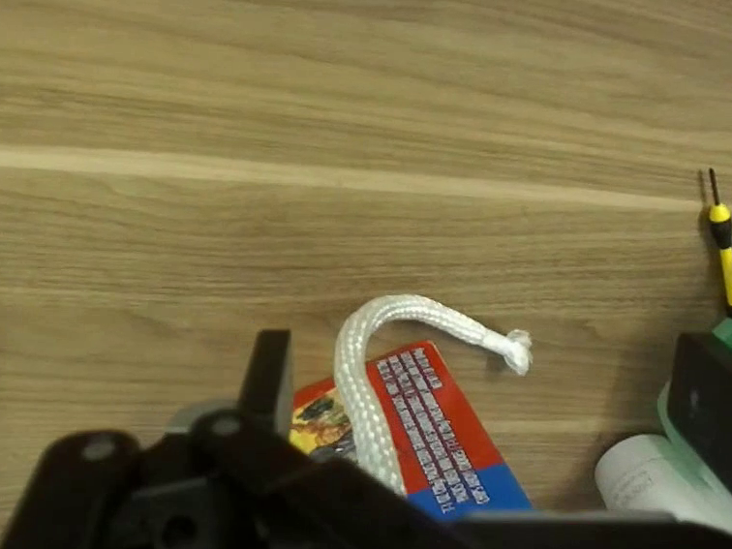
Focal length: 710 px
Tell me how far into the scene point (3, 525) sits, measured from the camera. 42.1 cm
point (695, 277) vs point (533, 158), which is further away Point (695, 277)
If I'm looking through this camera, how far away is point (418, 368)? 40.5 cm
